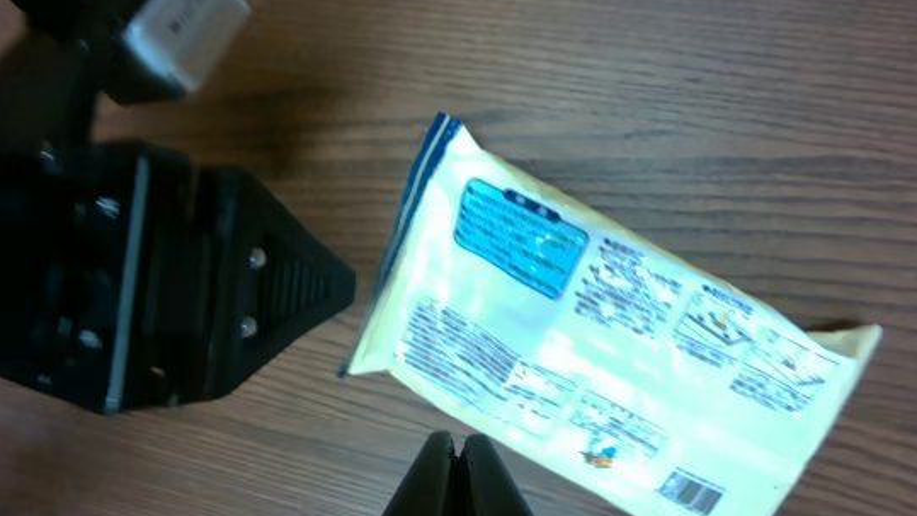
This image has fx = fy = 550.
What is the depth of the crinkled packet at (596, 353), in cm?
26.5
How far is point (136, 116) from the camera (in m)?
0.310
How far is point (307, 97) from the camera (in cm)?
29.3
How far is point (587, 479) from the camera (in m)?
0.265
